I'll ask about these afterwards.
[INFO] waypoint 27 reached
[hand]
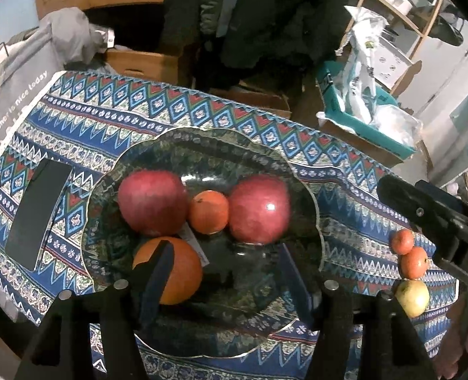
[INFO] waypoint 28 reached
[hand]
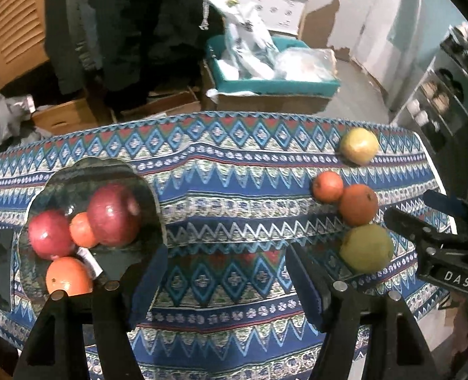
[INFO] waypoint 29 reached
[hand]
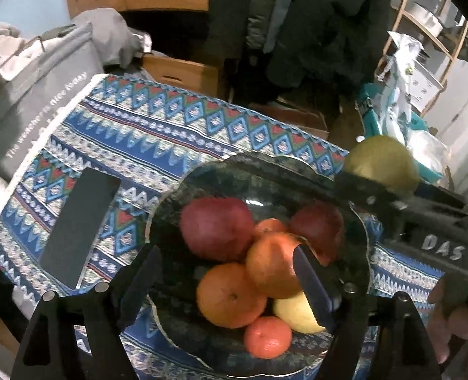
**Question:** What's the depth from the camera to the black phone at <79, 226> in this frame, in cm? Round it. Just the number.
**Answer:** 20

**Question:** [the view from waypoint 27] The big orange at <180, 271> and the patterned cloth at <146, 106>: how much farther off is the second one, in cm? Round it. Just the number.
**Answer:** 11

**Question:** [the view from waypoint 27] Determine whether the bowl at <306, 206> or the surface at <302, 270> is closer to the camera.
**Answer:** surface at <302, 270>

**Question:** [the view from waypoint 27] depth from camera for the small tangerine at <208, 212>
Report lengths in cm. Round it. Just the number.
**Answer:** 20

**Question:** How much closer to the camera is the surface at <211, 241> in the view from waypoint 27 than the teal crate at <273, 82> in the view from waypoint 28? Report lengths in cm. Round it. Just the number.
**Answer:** 21

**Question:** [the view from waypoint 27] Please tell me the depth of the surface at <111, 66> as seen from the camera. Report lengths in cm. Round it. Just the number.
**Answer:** 61

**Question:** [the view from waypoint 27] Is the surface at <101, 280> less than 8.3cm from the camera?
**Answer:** nope

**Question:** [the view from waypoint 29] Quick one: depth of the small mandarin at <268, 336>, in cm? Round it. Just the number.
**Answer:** 14

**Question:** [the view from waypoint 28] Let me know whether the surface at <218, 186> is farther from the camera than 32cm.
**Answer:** nope

